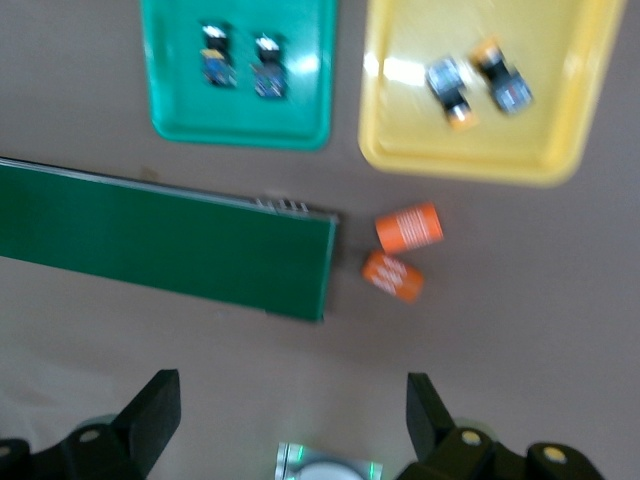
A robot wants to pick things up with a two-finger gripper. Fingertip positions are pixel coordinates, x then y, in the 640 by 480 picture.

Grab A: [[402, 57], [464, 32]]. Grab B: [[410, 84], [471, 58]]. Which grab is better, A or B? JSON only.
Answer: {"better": "B", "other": "misses"}

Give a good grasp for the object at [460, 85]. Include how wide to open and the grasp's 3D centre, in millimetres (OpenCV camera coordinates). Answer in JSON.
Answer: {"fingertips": [[430, 106], [470, 84]], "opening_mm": 53, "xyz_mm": [159, -182, 480]}

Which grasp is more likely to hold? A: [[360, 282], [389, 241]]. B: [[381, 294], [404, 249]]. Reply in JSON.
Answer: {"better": "B", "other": "blocked"}

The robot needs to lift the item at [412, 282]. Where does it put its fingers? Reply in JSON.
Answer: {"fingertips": [[380, 293], [406, 250]]}

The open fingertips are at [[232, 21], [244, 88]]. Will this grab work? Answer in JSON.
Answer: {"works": false, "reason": "slips"}

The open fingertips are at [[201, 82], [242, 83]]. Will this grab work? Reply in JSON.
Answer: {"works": true}

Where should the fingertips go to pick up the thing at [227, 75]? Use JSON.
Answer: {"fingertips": [[218, 23], [225, 91]]}

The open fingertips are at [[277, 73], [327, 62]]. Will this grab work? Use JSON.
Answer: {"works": false, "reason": "finger_hits_object"}

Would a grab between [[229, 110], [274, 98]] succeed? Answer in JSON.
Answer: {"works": false, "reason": "finger_hits_object"}

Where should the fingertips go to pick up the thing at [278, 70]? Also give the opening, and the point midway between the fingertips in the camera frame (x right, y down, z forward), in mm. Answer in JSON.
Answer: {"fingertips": [[243, 71], [300, 70]], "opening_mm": 78, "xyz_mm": [-67, -225, 508]}

